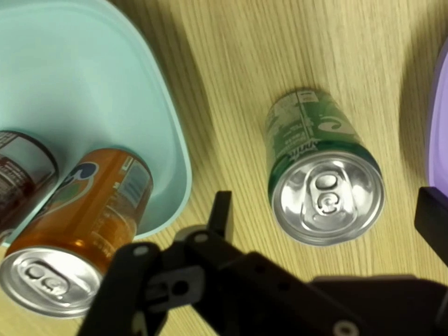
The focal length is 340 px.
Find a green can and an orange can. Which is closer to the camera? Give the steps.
Green can: pixel (325, 166), depth ≈ 15.5 cm
Orange can: pixel (82, 224), depth ≈ 18.2 cm
Depths: 15.5 < 18.2
Closer to the camera: green can
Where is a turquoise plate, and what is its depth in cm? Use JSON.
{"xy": [52, 79], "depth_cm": 23.0}
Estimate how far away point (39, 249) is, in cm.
16.7
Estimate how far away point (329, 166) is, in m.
0.15
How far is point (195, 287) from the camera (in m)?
0.12
